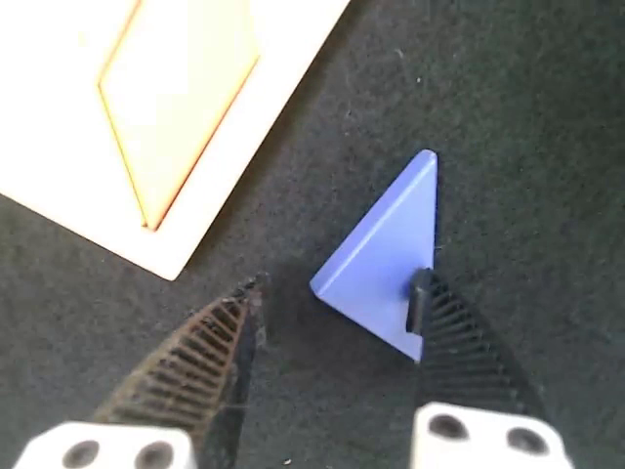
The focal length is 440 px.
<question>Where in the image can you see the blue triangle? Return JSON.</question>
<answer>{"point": [386, 263]}</answer>
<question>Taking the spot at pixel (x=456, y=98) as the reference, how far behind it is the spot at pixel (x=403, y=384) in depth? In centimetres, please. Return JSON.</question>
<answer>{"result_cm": 3.3}</answer>
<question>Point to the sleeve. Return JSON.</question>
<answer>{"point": null}</answer>
